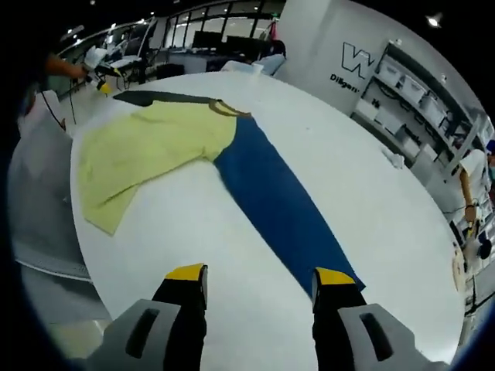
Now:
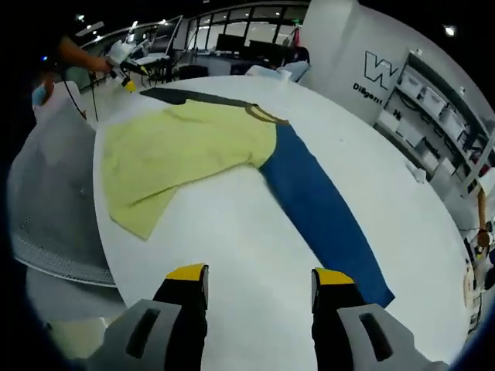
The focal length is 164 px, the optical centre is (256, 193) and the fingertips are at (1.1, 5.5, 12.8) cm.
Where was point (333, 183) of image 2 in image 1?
[293, 172]
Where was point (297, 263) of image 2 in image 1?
[261, 256]
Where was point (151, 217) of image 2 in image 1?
[117, 214]
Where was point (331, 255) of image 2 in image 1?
[288, 245]
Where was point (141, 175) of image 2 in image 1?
[109, 177]
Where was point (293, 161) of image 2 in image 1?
[249, 153]
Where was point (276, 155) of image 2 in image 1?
[232, 148]
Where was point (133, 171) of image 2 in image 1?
[103, 174]
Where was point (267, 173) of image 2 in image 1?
[221, 166]
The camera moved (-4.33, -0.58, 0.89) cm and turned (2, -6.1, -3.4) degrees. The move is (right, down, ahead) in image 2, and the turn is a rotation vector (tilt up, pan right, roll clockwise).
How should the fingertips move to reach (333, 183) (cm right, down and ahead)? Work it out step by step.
Match in image 1: (293, 172)
Lens distortion: too large to triangulate
Depth by eye ≈ 29.2 cm
Right of the camera ≈ 14.9 cm
Down from the camera ≈ -1.9 cm
Offset = (right, down, depth) - fingertips = (14.9, -1.9, 29.2) - (1.1, 5.5, 12.8) = (13.8, -7.4, 16.4) cm
Between the fingers? no
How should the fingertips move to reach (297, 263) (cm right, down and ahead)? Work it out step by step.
Match in image 1: (261, 256)
Lens distortion: too large to triangulate
Depth by eye ≈ 17.9 cm
Right of the camera ≈ 4.9 cm
Down from the camera ≈ 8.3 cm
Offset = (right, down, depth) - fingertips = (4.9, 8.3, 17.9) - (1.1, 5.5, 12.8) = (3.8, 2.8, 5.1) cm
Between the fingers? no
